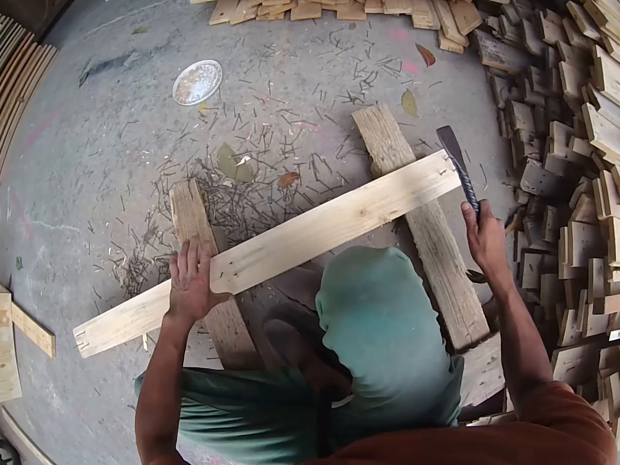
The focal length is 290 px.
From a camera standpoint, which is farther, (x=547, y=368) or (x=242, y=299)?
(x=242, y=299)

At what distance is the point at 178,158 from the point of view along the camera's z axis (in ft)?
2.613

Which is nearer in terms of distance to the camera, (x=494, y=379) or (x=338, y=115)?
(x=494, y=379)

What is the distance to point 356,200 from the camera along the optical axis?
600mm

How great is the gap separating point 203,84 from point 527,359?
1.115m

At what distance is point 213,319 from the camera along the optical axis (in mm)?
606

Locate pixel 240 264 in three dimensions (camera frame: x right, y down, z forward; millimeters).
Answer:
(-150, 70, 599)

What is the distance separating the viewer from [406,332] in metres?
0.201

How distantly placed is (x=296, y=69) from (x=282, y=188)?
16.55 inches

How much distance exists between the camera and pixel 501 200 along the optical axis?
0.684 m

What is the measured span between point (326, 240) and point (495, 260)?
33.3 centimetres

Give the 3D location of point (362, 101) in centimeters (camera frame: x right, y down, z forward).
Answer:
(15.3, -38.9, 77.2)

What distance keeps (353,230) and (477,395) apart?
1.662 ft

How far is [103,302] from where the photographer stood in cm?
75.4

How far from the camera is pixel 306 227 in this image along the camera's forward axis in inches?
23.24

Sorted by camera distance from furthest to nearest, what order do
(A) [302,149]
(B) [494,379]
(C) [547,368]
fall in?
(A) [302,149], (B) [494,379], (C) [547,368]

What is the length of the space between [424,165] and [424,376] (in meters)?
0.492

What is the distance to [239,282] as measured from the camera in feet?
1.954

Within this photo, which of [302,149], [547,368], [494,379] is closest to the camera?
[547,368]

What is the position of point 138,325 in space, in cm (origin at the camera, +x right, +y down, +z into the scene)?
(-44.4, 24.2, 61.0)

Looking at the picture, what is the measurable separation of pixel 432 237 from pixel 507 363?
325mm

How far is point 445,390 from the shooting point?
291mm

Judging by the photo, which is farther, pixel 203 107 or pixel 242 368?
pixel 203 107
